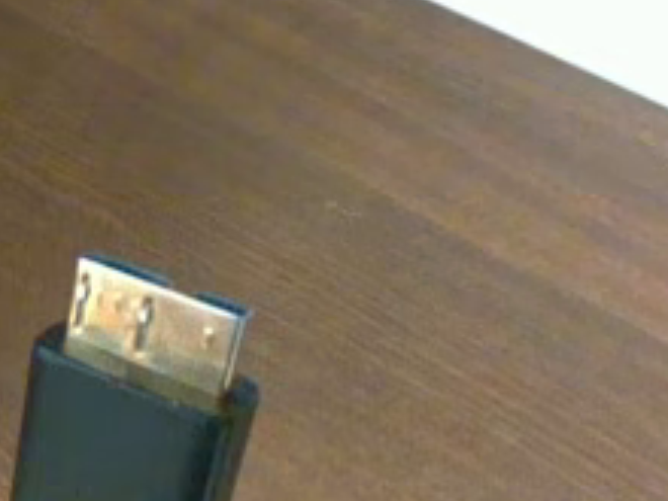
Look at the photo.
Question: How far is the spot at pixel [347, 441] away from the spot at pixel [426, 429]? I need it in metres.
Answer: 0.045 metres

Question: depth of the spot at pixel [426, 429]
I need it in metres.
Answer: 0.574 metres

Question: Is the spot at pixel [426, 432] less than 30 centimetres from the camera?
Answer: no

